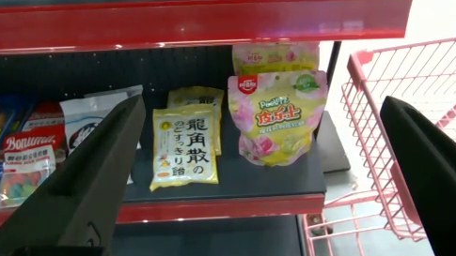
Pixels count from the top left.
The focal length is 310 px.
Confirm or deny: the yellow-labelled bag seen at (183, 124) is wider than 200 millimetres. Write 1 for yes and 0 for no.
0
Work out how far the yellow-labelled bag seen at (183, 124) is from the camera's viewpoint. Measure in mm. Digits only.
652
